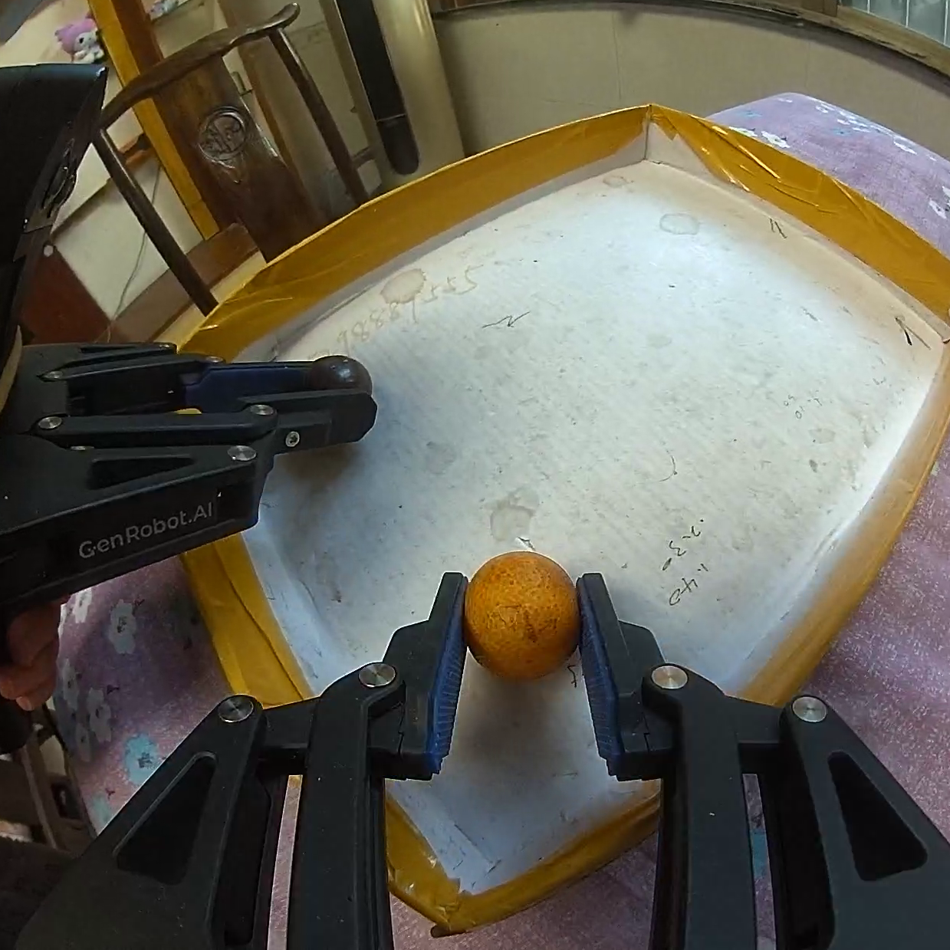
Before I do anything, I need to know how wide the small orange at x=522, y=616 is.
3 cm
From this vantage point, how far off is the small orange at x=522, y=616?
10 cm
